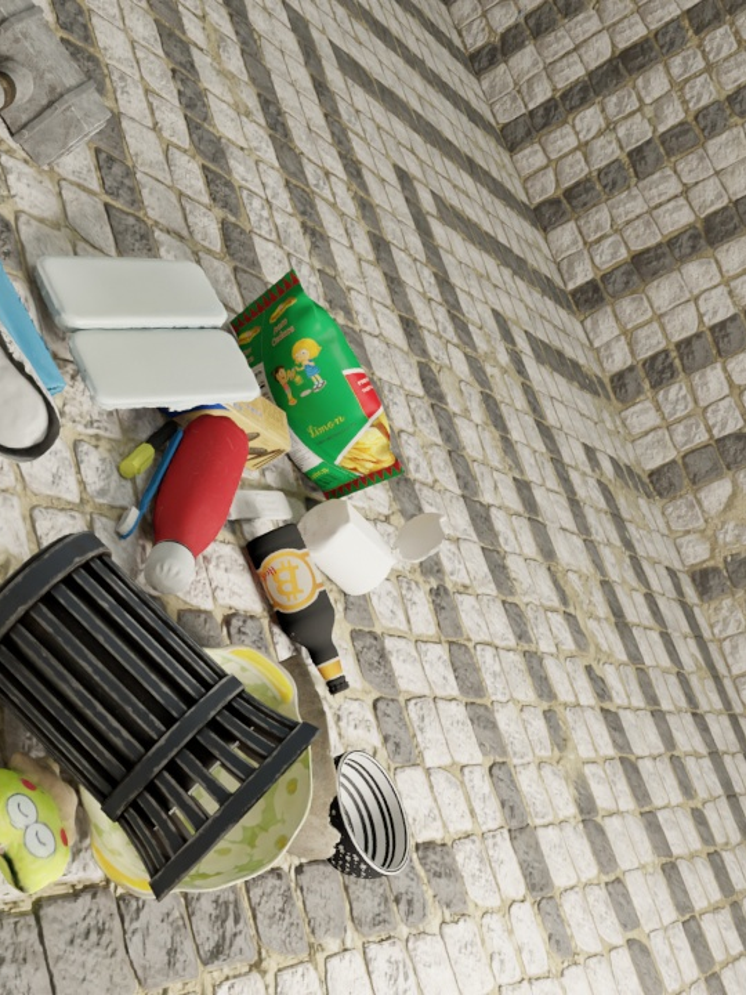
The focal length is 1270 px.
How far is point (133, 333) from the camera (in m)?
1.252
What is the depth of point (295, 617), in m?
1.299
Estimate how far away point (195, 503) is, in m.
1.193
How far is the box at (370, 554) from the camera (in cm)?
143.6
